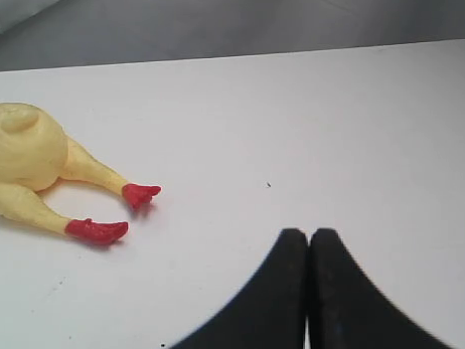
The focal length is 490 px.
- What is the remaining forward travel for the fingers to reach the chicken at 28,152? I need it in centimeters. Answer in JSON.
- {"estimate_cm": 28.0}
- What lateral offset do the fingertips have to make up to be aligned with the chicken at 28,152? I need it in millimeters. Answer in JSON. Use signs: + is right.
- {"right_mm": -218}
